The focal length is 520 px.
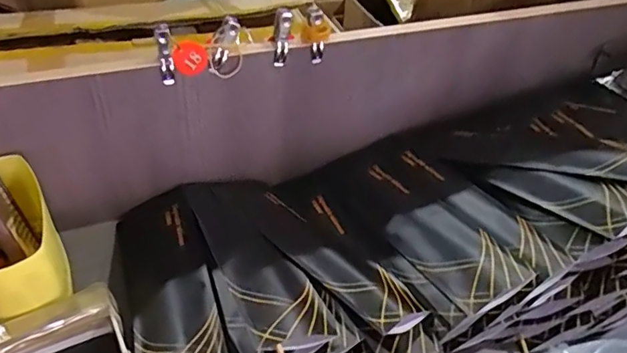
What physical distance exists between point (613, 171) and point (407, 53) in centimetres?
25.8

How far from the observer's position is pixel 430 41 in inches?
24.50

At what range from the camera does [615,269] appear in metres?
0.495

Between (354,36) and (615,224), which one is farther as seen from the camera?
(354,36)

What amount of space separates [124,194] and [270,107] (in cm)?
19.9

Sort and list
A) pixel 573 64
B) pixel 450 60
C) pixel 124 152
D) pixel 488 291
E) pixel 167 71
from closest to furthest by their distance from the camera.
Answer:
pixel 488 291, pixel 167 71, pixel 124 152, pixel 450 60, pixel 573 64

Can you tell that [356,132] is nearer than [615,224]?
No

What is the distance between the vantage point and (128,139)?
563mm

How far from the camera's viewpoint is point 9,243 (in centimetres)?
46.1

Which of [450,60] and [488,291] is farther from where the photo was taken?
[450,60]

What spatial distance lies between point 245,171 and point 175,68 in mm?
175

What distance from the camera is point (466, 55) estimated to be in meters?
0.643

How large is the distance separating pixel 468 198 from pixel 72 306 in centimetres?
41.1

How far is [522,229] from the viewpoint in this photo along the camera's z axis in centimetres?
51.7

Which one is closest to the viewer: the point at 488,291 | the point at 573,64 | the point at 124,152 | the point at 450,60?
the point at 488,291

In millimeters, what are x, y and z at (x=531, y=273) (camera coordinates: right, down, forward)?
(196, 87, 470)

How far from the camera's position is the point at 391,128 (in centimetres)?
68.1

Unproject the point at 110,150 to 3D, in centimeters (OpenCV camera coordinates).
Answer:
(-22.4, -2.8, 56.3)

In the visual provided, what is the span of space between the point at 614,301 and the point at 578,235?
0.264 ft

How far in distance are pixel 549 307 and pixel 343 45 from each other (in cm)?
34.3

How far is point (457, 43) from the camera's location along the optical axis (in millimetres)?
632

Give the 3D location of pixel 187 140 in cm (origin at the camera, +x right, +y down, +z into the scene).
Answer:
(-14.4, -4.1, 58.5)

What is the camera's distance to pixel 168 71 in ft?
1.699
